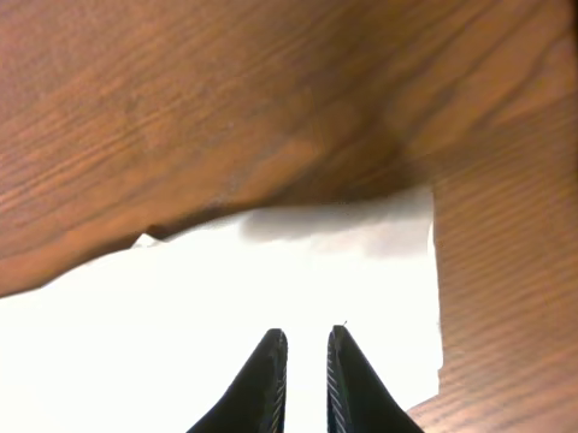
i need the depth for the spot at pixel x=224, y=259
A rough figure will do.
23 centimeters
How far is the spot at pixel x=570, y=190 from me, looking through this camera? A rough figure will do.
19 centimeters
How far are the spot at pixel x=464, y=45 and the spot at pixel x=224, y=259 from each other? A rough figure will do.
17 centimeters
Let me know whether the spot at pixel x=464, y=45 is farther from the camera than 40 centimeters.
no
